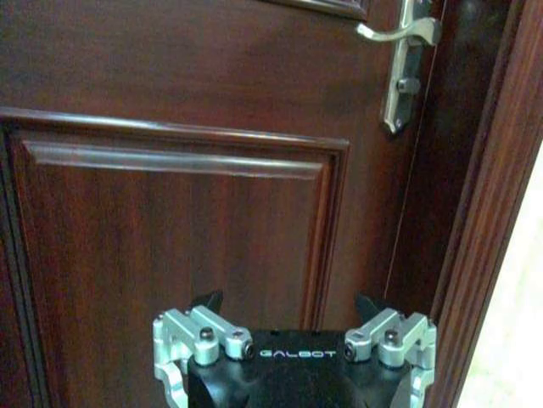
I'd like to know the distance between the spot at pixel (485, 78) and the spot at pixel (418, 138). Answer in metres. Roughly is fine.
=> 0.11 metres
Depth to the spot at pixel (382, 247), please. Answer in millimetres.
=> 465 millimetres
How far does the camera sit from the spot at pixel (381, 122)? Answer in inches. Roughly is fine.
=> 16 inches
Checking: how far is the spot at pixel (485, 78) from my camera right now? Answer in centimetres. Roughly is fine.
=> 32 centimetres
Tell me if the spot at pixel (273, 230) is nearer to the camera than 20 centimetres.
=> no
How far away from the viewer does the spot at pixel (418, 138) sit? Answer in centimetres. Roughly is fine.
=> 42 centimetres
